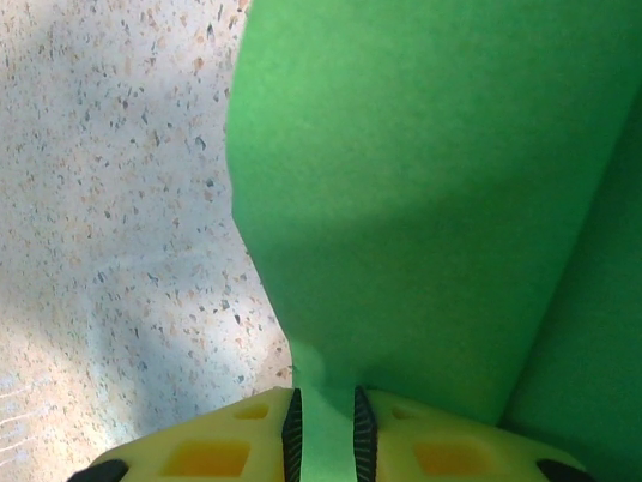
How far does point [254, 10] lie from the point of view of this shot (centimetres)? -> 9.2 cm or so.
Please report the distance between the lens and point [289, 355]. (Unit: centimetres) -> Approximately 10.9 cm.
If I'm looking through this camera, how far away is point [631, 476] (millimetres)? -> It's about 62 mm away.
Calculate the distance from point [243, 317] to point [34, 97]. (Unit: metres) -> approx 0.149 m
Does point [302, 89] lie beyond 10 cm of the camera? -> No
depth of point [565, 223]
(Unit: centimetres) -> The camera is 6.3 cm from point [565, 223].
